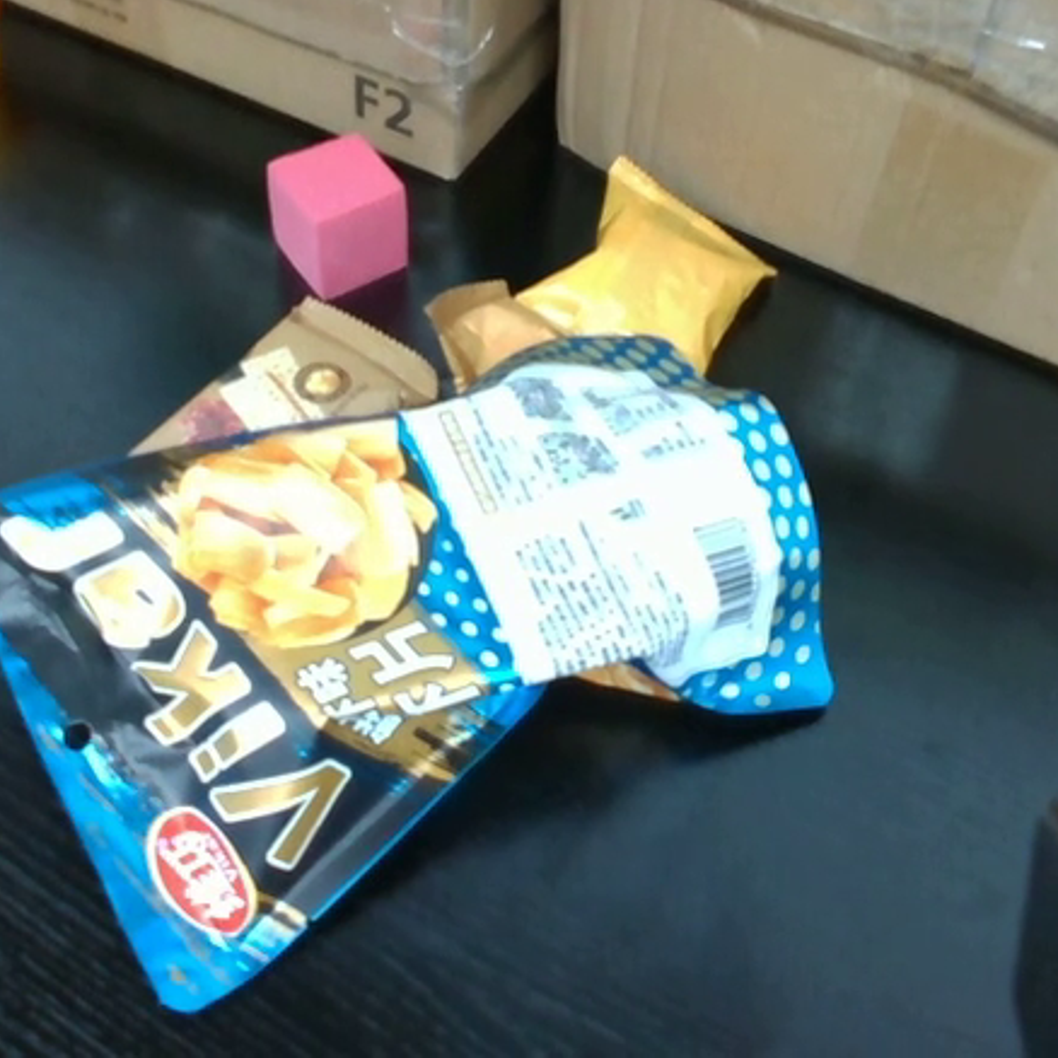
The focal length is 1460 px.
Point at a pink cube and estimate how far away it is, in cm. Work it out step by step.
Pixel: (334, 199)
Opposite edges: (315, 145), (364, 284)
Apparent size = √((364 - 315)² + (284 - 145)²) = 147 px
Real size ≈ 5.2 cm
Distance = focal length × real size / apparent size = 1460 × 5.2 / 147 = 51.6 cm
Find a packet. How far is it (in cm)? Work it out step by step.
Pixel: (264, 641)
Opposite edges: (48, 772), (780, 420)
Apparent size = √((780 - 48)² + (772 - 420)²) = 812 px
Real size ≈ 23.0 cm
Distance = focal length × real size / apparent size = 1460 × 23.0 / 812 = 41.4 cm
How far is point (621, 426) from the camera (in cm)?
43.4
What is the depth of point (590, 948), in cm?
39.8
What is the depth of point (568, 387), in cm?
44.7
